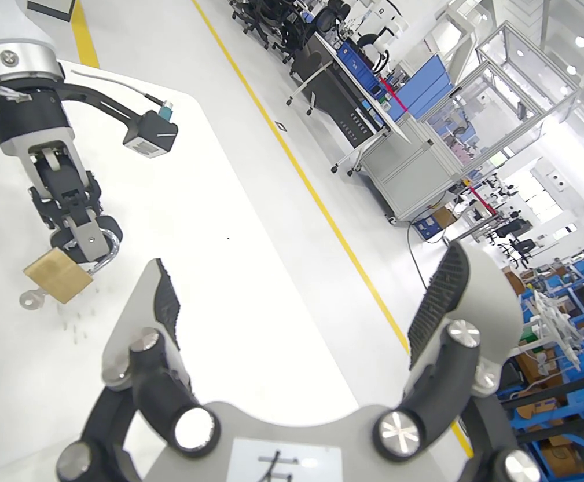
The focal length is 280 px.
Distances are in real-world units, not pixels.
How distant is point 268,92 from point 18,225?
3198 mm

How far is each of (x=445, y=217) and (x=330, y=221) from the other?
6.268ft

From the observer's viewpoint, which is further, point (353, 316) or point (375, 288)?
point (375, 288)

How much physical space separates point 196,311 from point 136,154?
0.298 metres

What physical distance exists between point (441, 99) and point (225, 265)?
3322 mm

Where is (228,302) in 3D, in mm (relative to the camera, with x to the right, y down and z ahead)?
(-95, 95, 431)

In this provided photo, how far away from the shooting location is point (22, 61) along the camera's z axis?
187mm

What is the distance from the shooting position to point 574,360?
1.910 metres

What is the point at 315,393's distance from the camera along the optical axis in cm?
43.8

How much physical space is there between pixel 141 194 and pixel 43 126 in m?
0.238

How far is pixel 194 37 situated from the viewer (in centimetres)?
261.9

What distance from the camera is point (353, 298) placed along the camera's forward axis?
198.0cm

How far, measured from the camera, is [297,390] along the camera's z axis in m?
0.420

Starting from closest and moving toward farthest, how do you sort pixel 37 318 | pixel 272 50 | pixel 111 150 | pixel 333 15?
pixel 37 318 → pixel 111 150 → pixel 333 15 → pixel 272 50

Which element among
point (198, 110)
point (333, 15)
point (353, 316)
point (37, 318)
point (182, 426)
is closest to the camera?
point (182, 426)

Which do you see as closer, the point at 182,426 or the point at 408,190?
the point at 182,426

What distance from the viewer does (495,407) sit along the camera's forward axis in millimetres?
74

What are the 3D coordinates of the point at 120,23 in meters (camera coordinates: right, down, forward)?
(-1.293, -1.646, 1.960)

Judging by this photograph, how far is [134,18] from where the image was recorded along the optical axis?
2.123 meters

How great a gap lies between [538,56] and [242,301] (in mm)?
3556

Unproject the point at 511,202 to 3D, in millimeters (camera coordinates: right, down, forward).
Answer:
(4252, -746, 5234)

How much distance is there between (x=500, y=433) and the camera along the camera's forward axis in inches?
2.71

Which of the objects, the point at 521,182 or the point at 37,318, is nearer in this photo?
the point at 37,318
